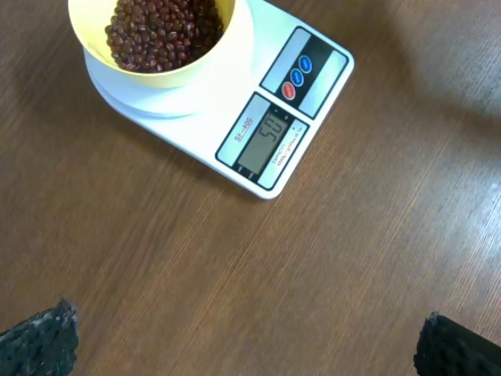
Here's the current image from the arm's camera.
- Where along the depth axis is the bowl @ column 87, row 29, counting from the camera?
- Approximately 27.0 centimeters.
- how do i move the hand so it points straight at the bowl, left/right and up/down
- You'd go 12.2 centimeters left and 6.7 centimeters up.
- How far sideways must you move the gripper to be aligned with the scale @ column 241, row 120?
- For the scale: 0.9 centimeters left.
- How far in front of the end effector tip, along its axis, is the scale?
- Roughly 23.9 centimeters.
